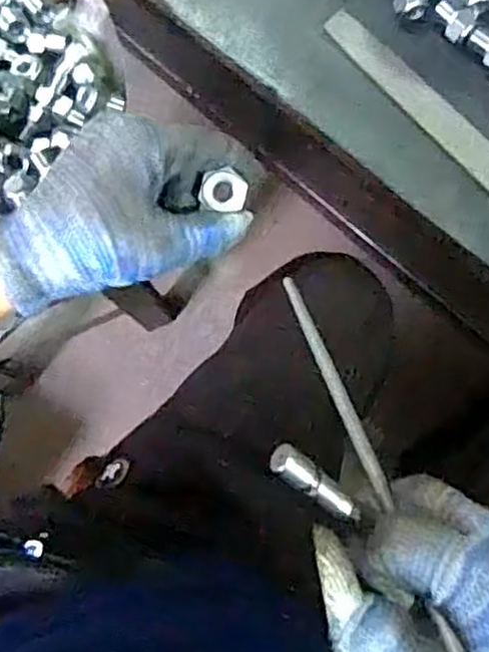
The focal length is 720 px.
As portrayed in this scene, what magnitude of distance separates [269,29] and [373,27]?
0.233 feet

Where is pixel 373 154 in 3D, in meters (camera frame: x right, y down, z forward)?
(0.085, -0.114, 0.459)

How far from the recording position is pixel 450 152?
44.5cm

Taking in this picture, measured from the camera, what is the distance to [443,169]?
44.8 centimetres

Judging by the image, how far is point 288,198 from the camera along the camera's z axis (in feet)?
3.442

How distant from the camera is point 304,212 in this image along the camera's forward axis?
104.8cm

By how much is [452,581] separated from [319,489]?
0.172ft

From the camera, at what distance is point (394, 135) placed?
454mm

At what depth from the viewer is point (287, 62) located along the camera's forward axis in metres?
0.467

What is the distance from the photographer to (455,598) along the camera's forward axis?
0.243m

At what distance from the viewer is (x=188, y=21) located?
47.7cm

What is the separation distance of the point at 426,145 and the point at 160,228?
21.1 cm

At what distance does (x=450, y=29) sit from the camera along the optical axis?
1.460 ft

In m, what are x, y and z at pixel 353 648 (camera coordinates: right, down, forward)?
(0.036, 0.102, 0.244)

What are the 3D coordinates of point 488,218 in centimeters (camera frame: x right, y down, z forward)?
(15.5, -6.9, 44.2)

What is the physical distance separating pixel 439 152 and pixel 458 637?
11.74 inches
